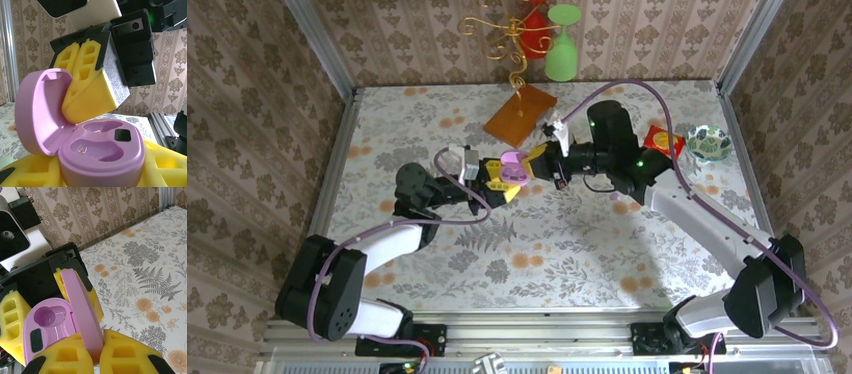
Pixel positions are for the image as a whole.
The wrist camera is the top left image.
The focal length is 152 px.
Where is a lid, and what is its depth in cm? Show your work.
Pixel: (41, 108)
Endpoints: (40, 70), (48, 155)
Apparent span = √((48 − 40)² + (155 − 70)²) = 85 px
True span ≈ 3.8 cm
Depth = focal length × true span / apparent span = 152 × 3.8 / 85 = 6.8 cm
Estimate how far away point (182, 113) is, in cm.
43.2
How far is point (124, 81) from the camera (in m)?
0.131
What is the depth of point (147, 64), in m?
0.140
